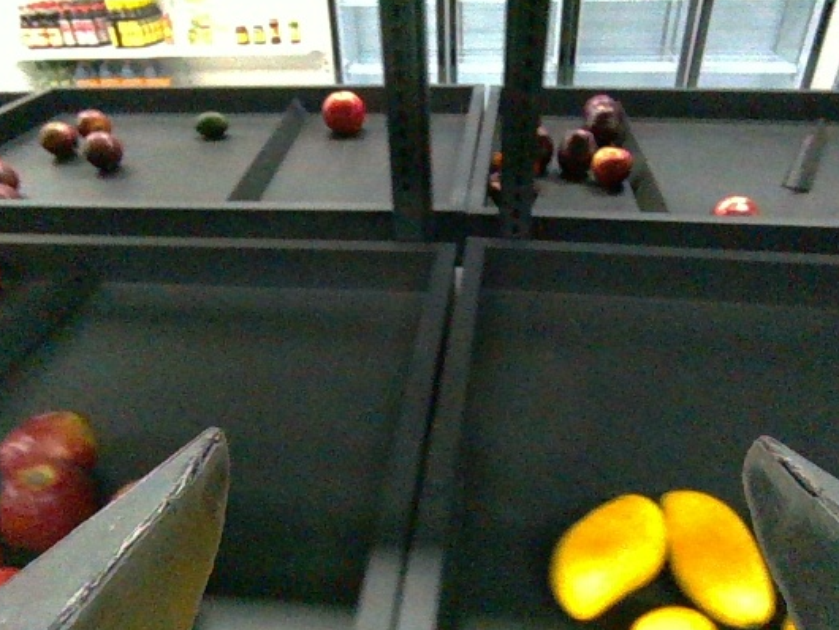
Q: How far to the left or right of where the gripper is pointing is the mango near column 611, row 553?
A: right 12.4 centimetres
Q: Does the TCP fall short of the mango near column 611, row 553 after 60 centimetres along its heading? (yes/no)
A: no
